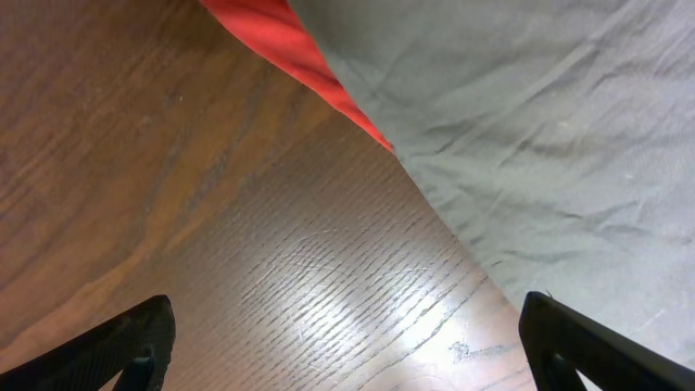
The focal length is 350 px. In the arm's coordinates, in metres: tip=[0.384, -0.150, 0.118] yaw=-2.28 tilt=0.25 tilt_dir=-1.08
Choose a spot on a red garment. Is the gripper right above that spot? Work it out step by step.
Red garment: pixel (262, 21)
Where the gripper would land: (326, 211)
Offset right in the picture ≈ -0.033 m
Offset up in the picture ≈ 0.106 m
Picture right, in the arm's axes = (cos(yaw), sin(yaw)) = (cos(-2.28), sin(-2.28)) = (-0.651, -0.759)
Picture up, in the arm's axes = (-sin(yaw), cos(yaw)) = (0.759, -0.651)
Move = offset right × picture right + offset up × picture up = -0.033 × (-0.651, -0.759) + 0.106 × (0.759, -0.651) = (0.102, -0.044) m
New position = tip + move = (0.384, -0.150) + (0.102, -0.044) = (0.486, -0.194) m
Distance to move = √(0.102² + (-0.044)²) = 0.111 m
Lined up (within 0.02 m)? 0.111 ≥ 0.02, so no
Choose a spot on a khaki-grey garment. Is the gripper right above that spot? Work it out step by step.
Khaki-grey garment: pixel (525, 96)
Where the gripper would land: (326, 211)
Offset right in the picture ≈ 0.109 m
Offset up in the picture ≈ 0.070 m
Picture right, in the arm's axes = (cos(yaw), sin(yaw)) = (cos(-2.28), sin(-2.28)) = (-0.651, -0.759)
Picture up, in the arm's axes = (-sin(yaw), cos(yaw)) = (0.759, -0.651)
Move = offset right × picture right + offset up × picture up = 0.109 × (-0.651, -0.759) + 0.070 × (0.759, -0.651) = (-0.018, -0.128) m
New position = tip + move = (0.384, -0.150) + (-0.018, -0.128) = (0.366, -0.278) m
Distance to move = √((-0.018)² + (-0.128)²) = 0.129 m
Lined up (within 0.02 m)? 0.129 ≥ 0.02, so no
